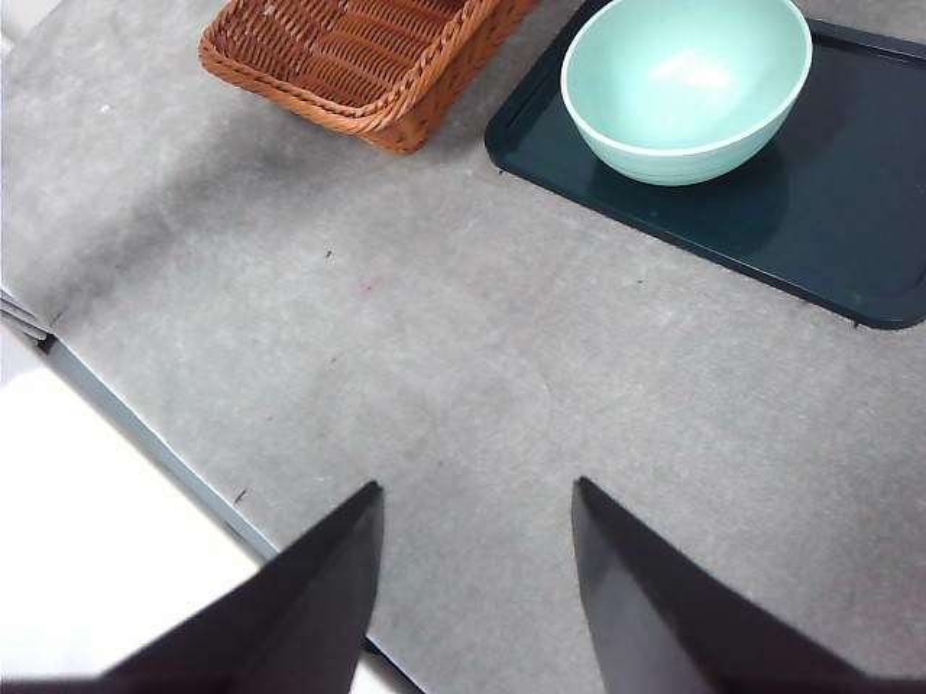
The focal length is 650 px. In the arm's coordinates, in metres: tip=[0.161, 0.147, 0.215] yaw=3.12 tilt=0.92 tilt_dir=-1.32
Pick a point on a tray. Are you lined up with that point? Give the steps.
Tray: pixel (810, 217)
Spot straight below the gripper: (620, 618)
Offset right in the image ~ 0.114 m
Offset up in the image ~ 0.187 m
Image right, in the arm's axes = (cos(yaw), sin(yaw)) = (cos(3.12), sin(3.12)) = (-1.000, 0.022)
Image up, in the arm's axes = (-sin(yaw), cos(yaw)) = (-0.022, -1.000)
Move = offset right * image right + offset up * image up = 0.114 * (-1.000, 0.022) + 0.187 * (-0.022, -1.000) = (-0.118, -0.184) m
Target = tip + move = (0.161, 0.147) + (-0.118, -0.184) = (0.043, -0.037) m
Distance to move = sqrt((-0.118)**2 + (-0.184)**2) = 0.219 m
Lined up (within 0.02 m)? 0.219 >= 0.02, so no
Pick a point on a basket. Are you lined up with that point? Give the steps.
Basket: pixel (363, 60)
Spot straight below the gripper: (620, 618)
Offset right in the image ~ -0.145 m
Offset up in the image ~ 0.377 m
Image right, in the arm's axes = (cos(yaw), sin(yaw)) = (cos(3.12), sin(3.12)) = (-1.000, 0.022)
Image up, in the arm's axes = (-sin(yaw), cos(yaw)) = (-0.022, -1.000)
Move = offset right * image right + offset up * image up = -0.145 * (-1.000, 0.022) + 0.377 * (-0.022, -1.000) = (0.137, -0.380) m
Target = tip + move = (0.161, 0.147) + (0.137, -0.380) = (0.298, -0.233) m
Distance to move = sqrt(0.137**2 + (-0.380)**2) = 0.404 m
Lined up (within 0.02 m)? 0.404 >= 0.02, so no
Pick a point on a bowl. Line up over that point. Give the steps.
Bowl: pixel (683, 86)
Spot straight below the gripper: (620, 618)
Offset right in the image ~ 0.066 m
Offset up in the image ~ 0.284 m
Image right, in the arm's axes = (cos(yaw), sin(yaw)) = (cos(3.12), sin(3.12)) = (-1.000, 0.022)
Image up, in the arm's axes = (-sin(yaw), cos(yaw)) = (-0.022, -1.000)
Move = offset right * image right + offset up * image up = 0.066 * (-1.000, 0.022) + 0.284 * (-0.022, -1.000) = (-0.072, -0.283) m
Target = tip + move = (0.161, 0.147) + (-0.072, -0.283) = (0.089, -0.136) m
Distance to move = sqrt((-0.072)**2 + (-0.283)**2) = 0.292 m
Lined up before moving (within 0.02 m)? 0.292 >= 0.02, so no
